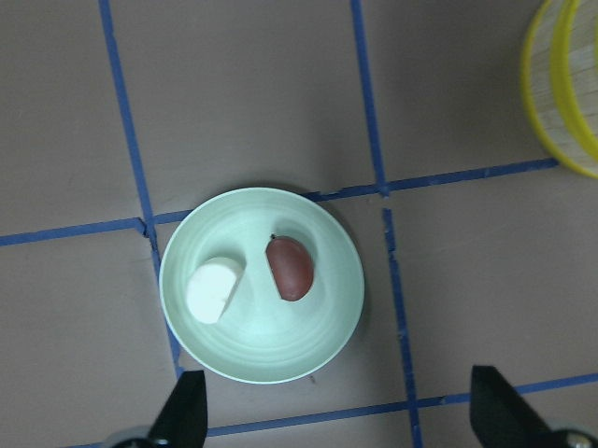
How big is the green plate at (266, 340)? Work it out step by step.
Real size ≈ 20.0 cm
Opposite edges: (160, 285), (363, 285)
Apparent size = 363 − 160 = 203 px
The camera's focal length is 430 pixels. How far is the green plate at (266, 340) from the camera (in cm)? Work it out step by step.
Distance = focal length × real size ÷ apparent size = 430 × 20.0 ÷ 203 = 42.4 cm
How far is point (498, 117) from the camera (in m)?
0.43
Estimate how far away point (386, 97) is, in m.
0.43
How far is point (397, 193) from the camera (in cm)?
44.1
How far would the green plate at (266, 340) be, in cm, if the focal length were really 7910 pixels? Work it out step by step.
Distance = focal length × real size ÷ apparent size = 7910 × 20.0 ÷ 203 = 779.3 cm
